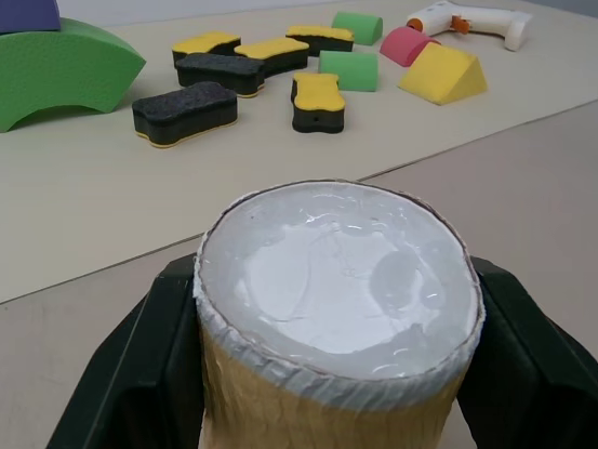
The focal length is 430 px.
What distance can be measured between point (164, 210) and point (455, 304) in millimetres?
177

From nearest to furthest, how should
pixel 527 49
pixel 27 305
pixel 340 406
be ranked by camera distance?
1. pixel 340 406
2. pixel 27 305
3. pixel 527 49

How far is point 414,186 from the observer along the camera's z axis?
250mm

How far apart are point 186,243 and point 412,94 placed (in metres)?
0.251

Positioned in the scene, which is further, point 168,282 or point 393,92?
point 393,92

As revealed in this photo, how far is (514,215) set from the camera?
23.0cm

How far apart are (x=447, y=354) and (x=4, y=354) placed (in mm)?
152

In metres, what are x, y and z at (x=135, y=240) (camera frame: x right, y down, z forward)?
(-0.076, 0.008, 0.197)

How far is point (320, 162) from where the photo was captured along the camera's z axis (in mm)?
265

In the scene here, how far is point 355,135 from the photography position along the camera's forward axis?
0.977 ft

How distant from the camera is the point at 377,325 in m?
0.067

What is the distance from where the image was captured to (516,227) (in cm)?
22.3

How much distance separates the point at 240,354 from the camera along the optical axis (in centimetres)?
6.2

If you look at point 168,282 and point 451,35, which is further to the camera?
point 451,35

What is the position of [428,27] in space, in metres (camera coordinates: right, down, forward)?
(0.145, -0.220, 0.485)

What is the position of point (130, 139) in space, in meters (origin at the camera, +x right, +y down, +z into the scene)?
(-0.110, -0.056, 0.276)

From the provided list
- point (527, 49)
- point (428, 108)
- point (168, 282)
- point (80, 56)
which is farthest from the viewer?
point (527, 49)

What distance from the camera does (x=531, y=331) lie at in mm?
67

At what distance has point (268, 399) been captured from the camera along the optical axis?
6.2 centimetres

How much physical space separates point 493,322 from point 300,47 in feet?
1.195

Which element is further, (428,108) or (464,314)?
(428,108)

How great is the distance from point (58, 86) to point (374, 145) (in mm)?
212
